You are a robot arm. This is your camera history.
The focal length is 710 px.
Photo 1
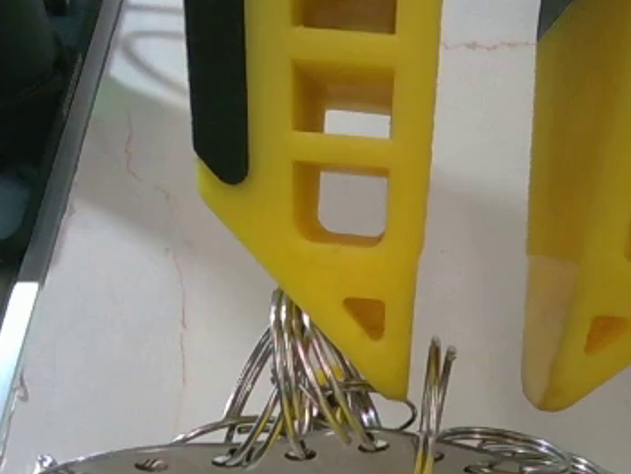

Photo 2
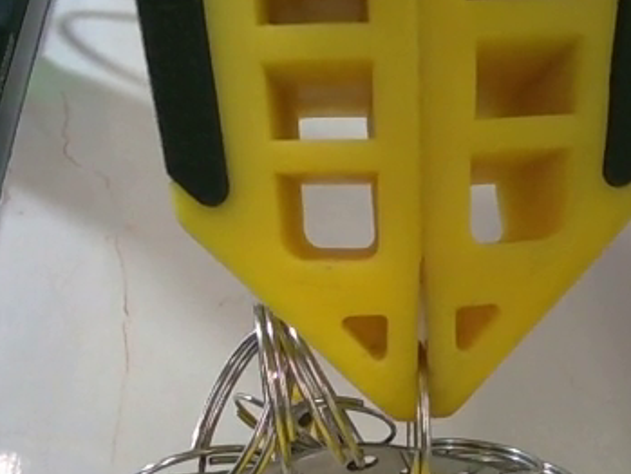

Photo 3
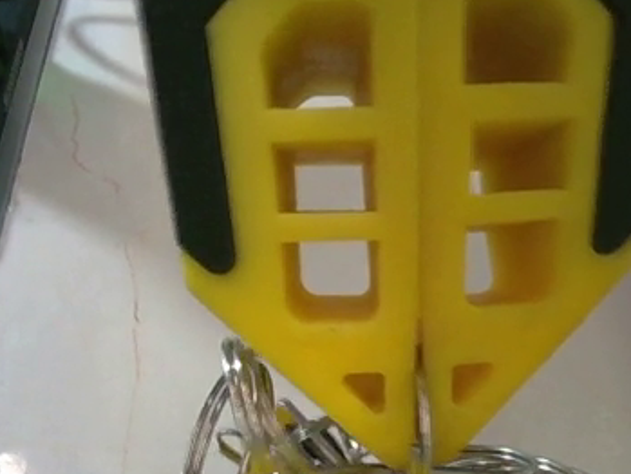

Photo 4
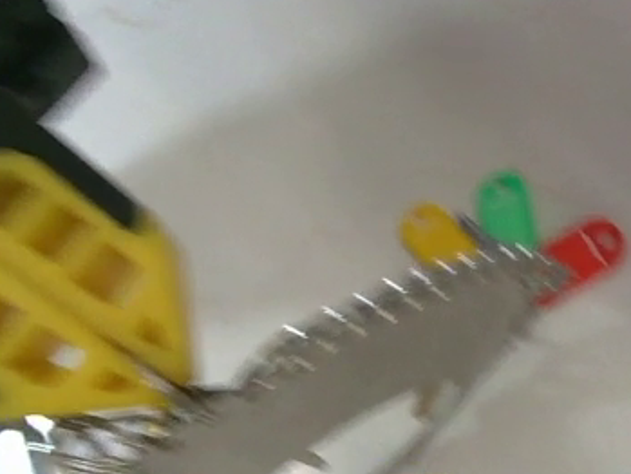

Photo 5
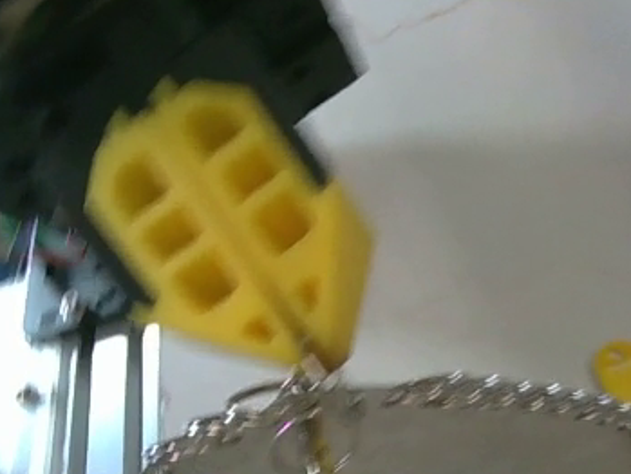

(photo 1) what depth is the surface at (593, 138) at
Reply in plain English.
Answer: The surface at (593, 138) sits about 82 mm away.
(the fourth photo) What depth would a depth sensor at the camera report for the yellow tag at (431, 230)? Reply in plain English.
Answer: It's about 297 mm away.
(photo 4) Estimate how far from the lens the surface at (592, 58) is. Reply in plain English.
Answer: I'd say 295 mm.
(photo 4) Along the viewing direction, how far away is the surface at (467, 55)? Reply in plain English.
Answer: I'd say 326 mm.
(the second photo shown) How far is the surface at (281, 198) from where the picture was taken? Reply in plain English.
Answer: 78 mm, roughly.
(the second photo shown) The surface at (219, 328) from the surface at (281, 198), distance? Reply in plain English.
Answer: 201 mm or so.
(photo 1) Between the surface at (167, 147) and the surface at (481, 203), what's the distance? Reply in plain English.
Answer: ~145 mm
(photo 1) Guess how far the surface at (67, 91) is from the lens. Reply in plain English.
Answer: Roughly 348 mm.
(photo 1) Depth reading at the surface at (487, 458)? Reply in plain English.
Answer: The surface at (487, 458) sits about 108 mm away.
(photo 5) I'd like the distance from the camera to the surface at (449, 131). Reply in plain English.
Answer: Looks like 393 mm.
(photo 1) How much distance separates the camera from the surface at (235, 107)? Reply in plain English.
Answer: That's 79 mm.
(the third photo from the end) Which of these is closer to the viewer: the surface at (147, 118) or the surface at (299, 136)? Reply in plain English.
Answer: It's the surface at (299, 136).
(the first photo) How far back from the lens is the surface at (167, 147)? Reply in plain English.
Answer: Maybe 335 mm.
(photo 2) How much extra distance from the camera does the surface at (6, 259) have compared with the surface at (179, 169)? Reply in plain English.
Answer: Roughly 210 mm.
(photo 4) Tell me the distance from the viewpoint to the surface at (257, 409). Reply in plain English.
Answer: Roughly 166 mm.
